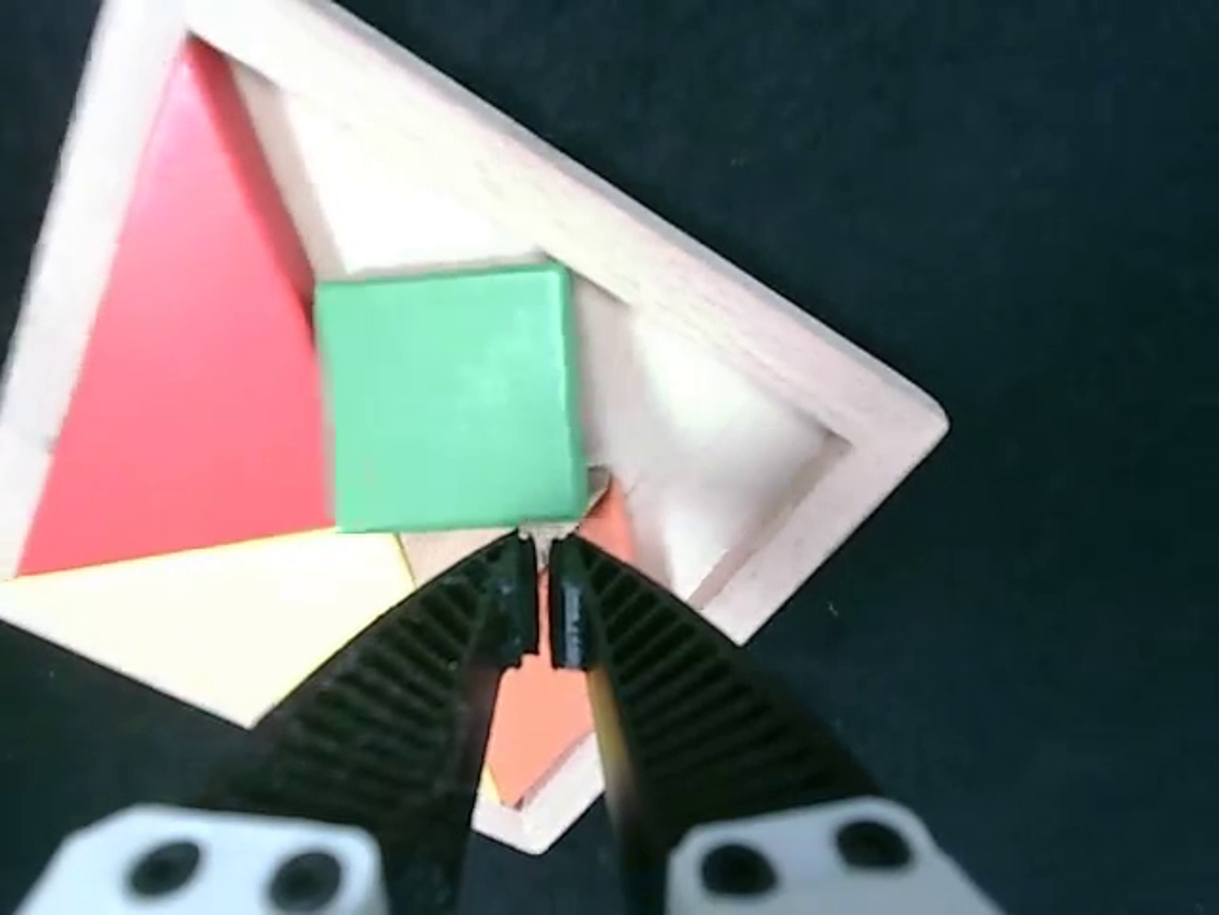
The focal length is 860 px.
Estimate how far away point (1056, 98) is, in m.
0.115
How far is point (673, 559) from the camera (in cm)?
14.9
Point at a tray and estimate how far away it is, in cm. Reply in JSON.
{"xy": [812, 372], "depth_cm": 12.7}
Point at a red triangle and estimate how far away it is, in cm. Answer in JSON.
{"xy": [172, 363], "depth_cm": 12.9}
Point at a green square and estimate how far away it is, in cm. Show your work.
Location: (454, 399)
Edge pixels: (442, 272), (463, 529)
Span in pixels = √((463 − 442)² + (529 − 272)²) = 258 px
Real span ≈ 3.8 cm
Depth = focal length × real span ÷ span in pixels = 860 × 3.8 ÷ 258 = 12.7 cm
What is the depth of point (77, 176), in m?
0.117
